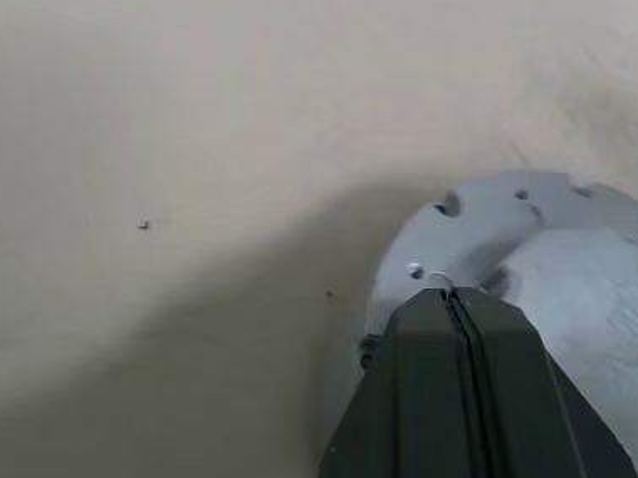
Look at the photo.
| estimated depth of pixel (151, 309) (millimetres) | 129 |
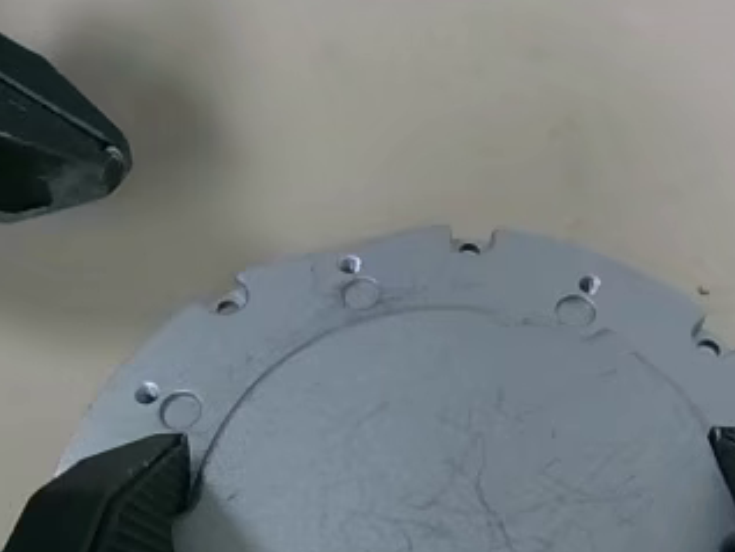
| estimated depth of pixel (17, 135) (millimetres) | 120 |
